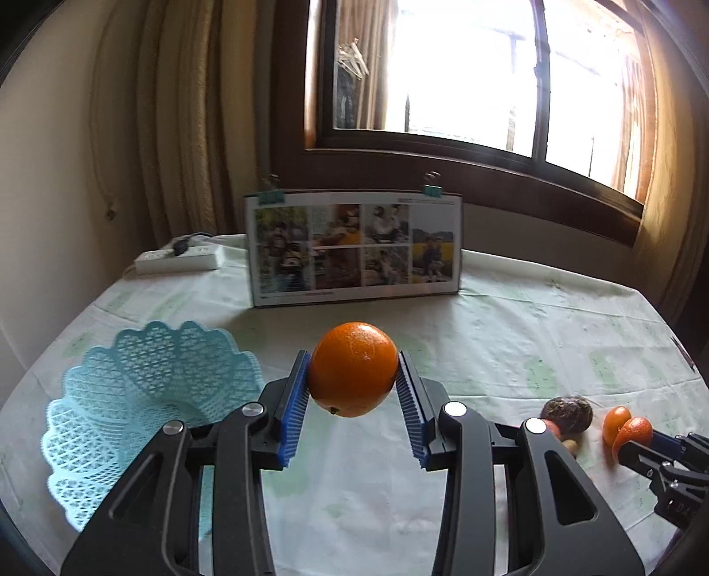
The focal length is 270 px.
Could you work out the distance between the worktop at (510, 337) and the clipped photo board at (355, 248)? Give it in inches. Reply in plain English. The clipped photo board at (355, 248) lies at a distance from the worktop at (510, 337) of about 9.0 in.
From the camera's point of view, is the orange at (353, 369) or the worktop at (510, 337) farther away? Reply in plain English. Between the orange at (353, 369) and the worktop at (510, 337), the one that lies farther from the camera is the worktop.
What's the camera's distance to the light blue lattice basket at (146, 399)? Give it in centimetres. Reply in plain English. The range from the camera to the light blue lattice basket at (146, 399) is 19.3 cm.
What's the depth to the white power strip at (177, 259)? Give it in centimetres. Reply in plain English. Relative to the camera, the white power strip at (177, 259) sits at a depth of 40.4 cm.
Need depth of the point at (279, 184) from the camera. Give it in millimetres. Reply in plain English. From where the picture was taken, the point at (279, 184) is about 756 mm away.
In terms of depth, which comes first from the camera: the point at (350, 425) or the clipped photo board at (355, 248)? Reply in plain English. Of the point at (350, 425) and the clipped photo board at (355, 248), the camera is closer to the point at (350, 425).
